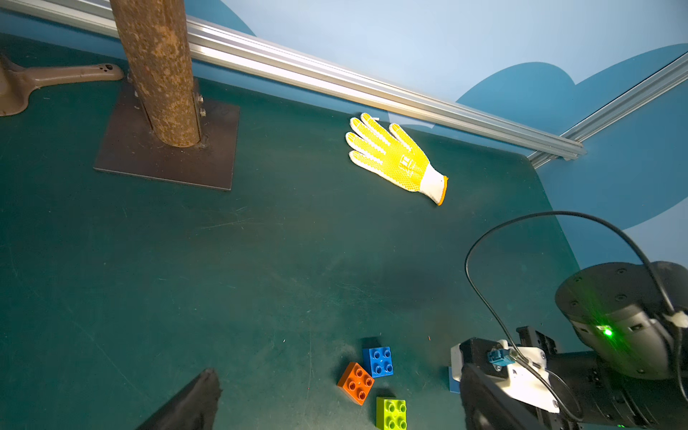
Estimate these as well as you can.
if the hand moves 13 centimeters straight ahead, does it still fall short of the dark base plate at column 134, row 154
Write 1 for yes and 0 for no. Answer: 1
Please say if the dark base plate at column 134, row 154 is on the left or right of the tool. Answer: Left
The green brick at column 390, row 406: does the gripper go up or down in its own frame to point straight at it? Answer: Down
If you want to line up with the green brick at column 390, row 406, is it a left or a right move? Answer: Right
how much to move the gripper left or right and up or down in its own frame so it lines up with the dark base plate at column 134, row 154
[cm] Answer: Left by 25.1 centimeters; up by 2.9 centimeters
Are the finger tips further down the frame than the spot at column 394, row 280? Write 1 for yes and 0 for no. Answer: 1
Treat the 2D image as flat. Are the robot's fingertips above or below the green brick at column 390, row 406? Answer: Above
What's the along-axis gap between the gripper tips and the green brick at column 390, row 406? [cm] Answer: 10.5 centimeters
